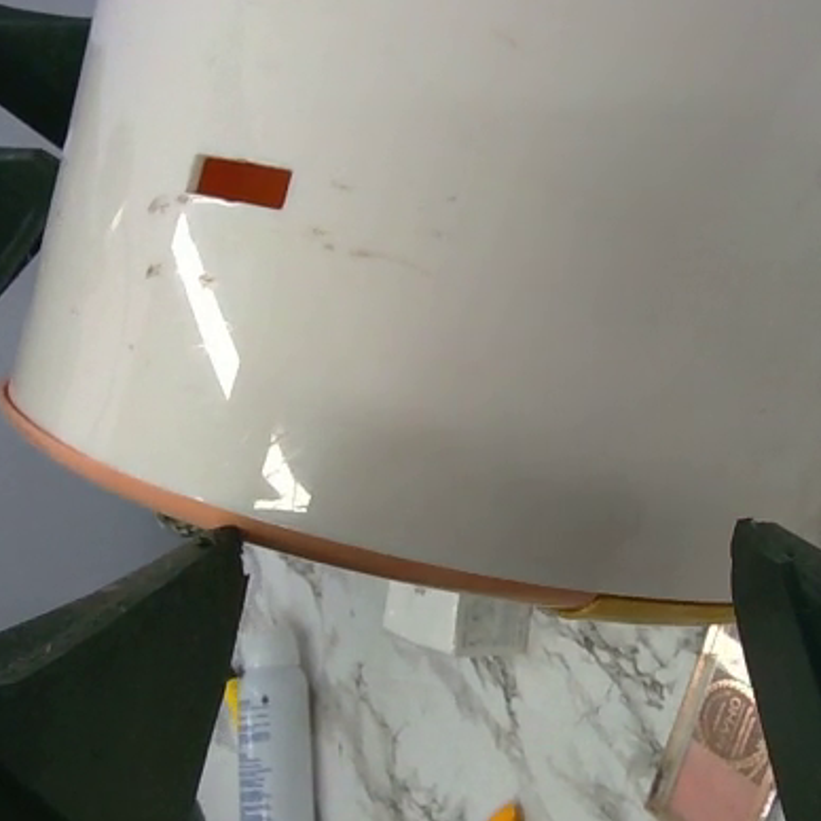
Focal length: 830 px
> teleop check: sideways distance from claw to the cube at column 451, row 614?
3.0 cm left, approximately.
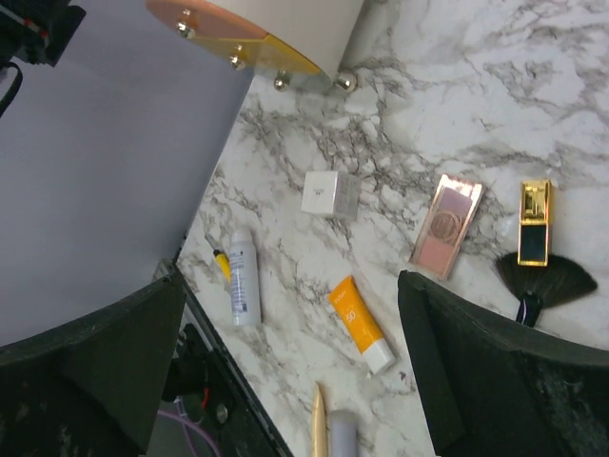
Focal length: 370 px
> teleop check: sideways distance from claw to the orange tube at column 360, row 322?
6.9 cm right, approximately.
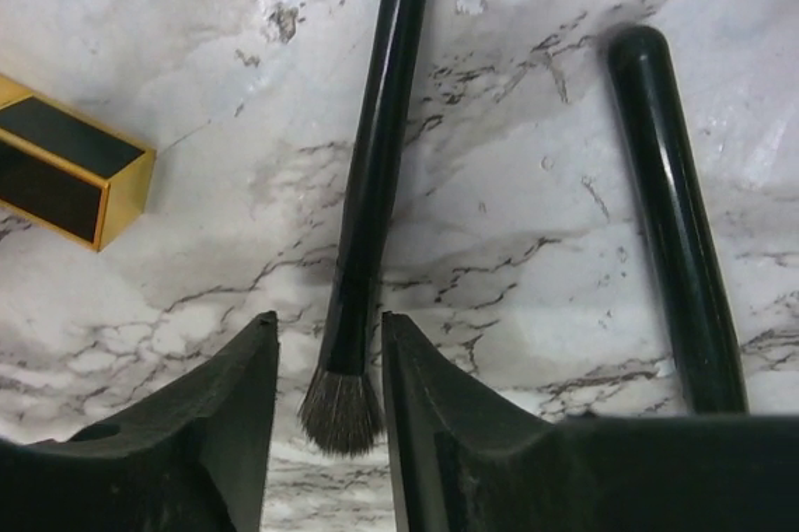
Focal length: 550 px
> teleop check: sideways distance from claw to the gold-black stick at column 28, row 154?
7.3 cm left, approximately.
